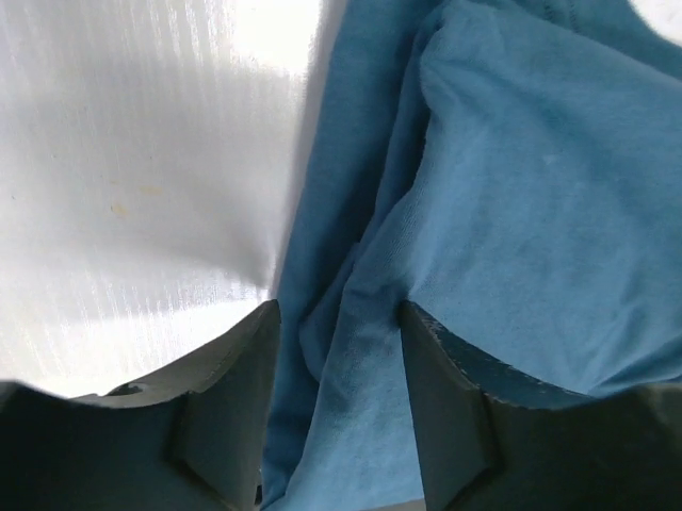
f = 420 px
Q1. Report the depth value at the blue cloth located at <512, 192>.
A1. 15.1cm.

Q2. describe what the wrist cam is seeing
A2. Two dark gripper fingers are over a crumpled blue cloth lying on a shiny white surface.

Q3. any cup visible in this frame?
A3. no, no cup in view

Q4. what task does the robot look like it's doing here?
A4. grasping or folding fabric

